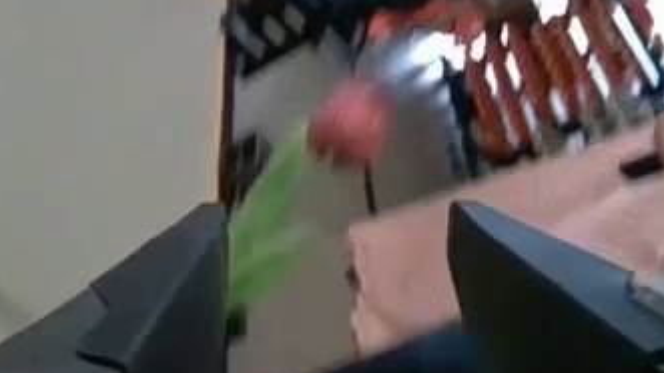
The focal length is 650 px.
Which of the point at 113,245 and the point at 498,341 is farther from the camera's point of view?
the point at 113,245

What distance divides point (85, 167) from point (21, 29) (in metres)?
0.127

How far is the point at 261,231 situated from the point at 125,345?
0.221m

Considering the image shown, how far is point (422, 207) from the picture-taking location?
2521mm

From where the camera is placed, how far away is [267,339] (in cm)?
197.9

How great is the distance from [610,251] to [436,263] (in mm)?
587

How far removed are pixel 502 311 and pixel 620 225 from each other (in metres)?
2.100

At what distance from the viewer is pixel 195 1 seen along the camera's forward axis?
2.437ft

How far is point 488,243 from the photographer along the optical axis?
90 millimetres

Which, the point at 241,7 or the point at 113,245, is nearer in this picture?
the point at 113,245

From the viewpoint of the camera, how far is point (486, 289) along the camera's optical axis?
0.091m

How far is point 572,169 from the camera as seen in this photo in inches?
88.29

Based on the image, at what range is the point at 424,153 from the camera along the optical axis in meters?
3.677

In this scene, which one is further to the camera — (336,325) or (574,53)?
(574,53)

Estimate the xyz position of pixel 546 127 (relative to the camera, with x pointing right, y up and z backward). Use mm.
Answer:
(1185, 337, -3724)

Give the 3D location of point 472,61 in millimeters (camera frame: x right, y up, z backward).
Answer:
(841, 764, -3976)

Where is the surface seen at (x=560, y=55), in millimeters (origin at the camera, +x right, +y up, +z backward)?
(1295, 755, -3776)

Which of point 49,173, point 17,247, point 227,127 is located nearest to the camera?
point 17,247

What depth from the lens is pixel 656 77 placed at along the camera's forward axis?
3513mm

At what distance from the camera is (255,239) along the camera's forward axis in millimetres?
281

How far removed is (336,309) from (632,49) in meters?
2.355

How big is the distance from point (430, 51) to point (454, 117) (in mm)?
416

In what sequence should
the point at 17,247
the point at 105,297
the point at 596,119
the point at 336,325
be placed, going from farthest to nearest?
the point at 596,119 → the point at 336,325 → the point at 17,247 → the point at 105,297
